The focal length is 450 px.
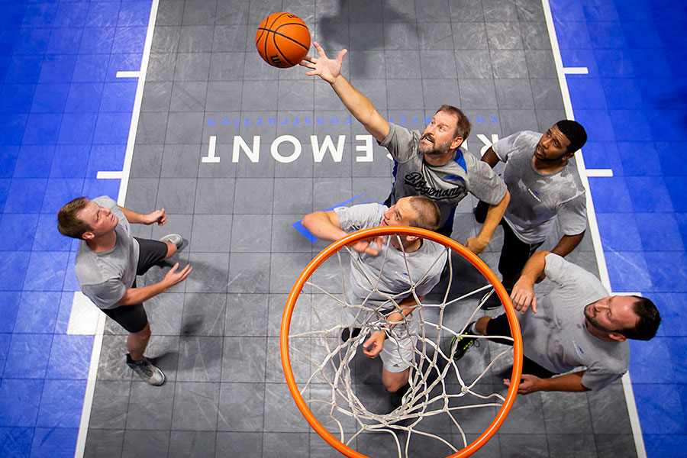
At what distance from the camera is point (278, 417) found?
13.0 feet

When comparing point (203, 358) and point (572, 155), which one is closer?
point (572, 155)

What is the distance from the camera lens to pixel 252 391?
405 cm

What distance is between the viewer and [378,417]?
3.31 meters

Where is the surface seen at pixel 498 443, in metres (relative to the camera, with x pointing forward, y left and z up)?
(3.86, -1.31, -1.82)

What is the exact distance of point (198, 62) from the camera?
5566 mm

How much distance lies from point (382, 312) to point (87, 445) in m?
2.80

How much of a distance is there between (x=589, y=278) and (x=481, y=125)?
2.54 meters

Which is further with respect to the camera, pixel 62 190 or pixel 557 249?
pixel 62 190

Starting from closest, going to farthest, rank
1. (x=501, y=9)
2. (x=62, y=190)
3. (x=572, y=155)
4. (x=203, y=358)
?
(x=572, y=155)
(x=203, y=358)
(x=62, y=190)
(x=501, y=9)

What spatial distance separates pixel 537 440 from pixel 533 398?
0.34 m

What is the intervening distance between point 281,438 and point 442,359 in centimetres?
155

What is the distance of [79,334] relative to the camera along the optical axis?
169 inches

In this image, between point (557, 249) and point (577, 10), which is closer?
point (557, 249)

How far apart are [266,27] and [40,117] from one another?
323 cm

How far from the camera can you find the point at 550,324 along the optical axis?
3189 mm

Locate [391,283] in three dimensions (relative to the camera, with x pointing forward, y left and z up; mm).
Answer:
(3268, -343, -392)

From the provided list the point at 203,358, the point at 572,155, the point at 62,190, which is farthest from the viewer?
the point at 62,190

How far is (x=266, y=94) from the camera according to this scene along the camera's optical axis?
17.6 ft

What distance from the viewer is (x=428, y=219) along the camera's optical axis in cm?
301

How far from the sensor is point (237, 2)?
19.4 feet

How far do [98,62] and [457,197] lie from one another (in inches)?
189

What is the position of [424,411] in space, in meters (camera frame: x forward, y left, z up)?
(3.79, -0.68, -1.52)
